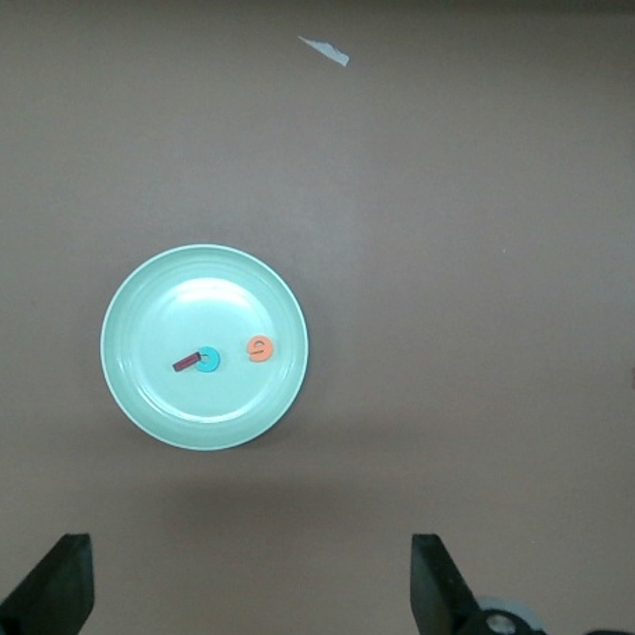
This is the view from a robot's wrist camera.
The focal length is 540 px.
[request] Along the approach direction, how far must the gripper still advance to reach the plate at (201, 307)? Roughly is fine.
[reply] 38 cm
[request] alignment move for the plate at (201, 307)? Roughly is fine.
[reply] left: 8 cm / up: 6 cm
